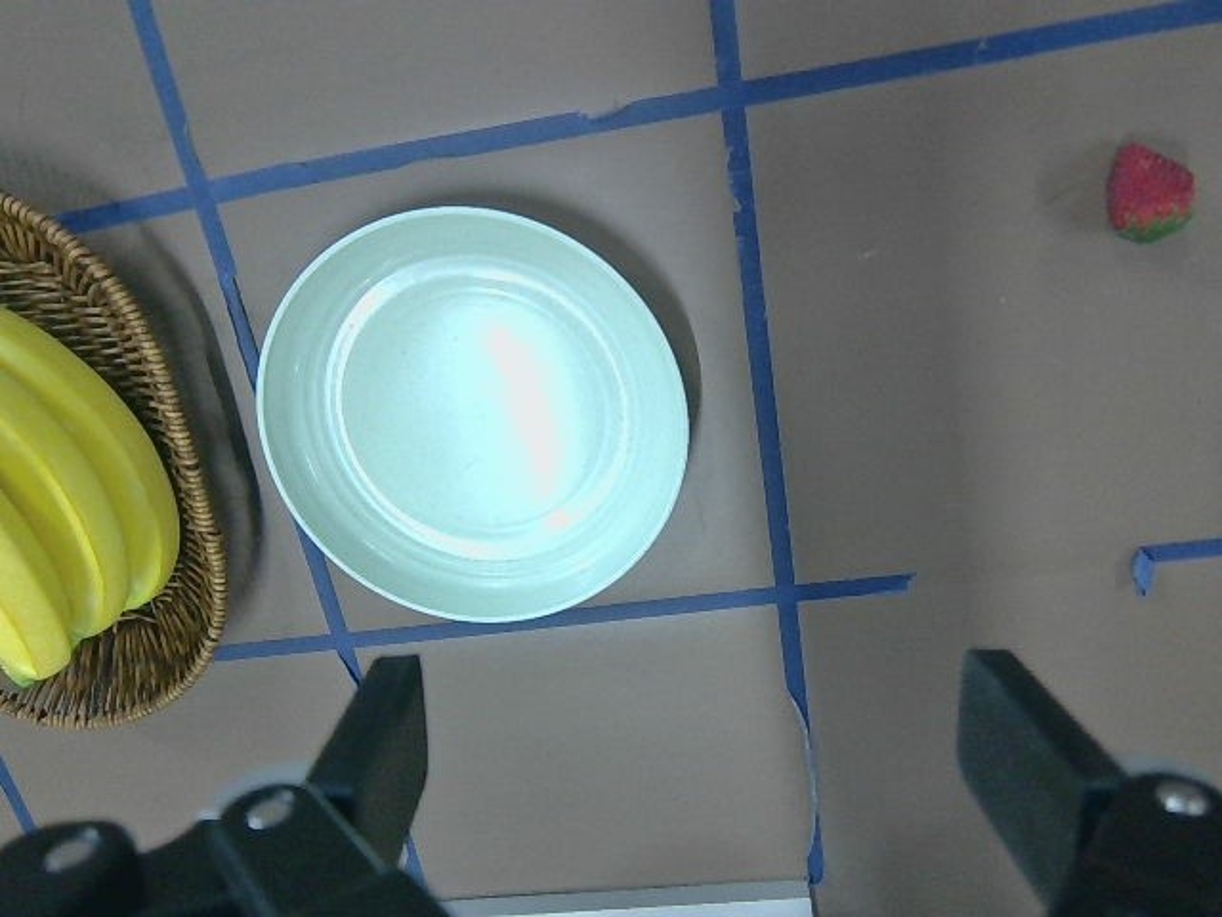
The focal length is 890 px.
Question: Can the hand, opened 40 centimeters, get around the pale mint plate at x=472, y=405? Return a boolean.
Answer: true

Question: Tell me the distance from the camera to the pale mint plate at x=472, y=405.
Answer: 41.8 centimeters

